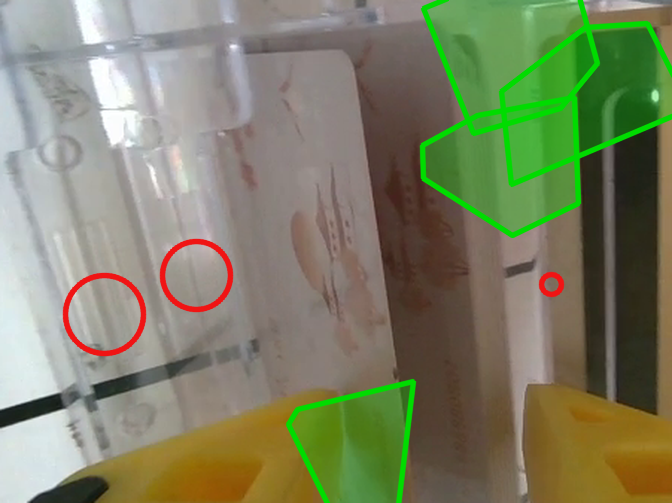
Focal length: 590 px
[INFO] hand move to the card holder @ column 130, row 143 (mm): left: 62; up: 29; forward: 46
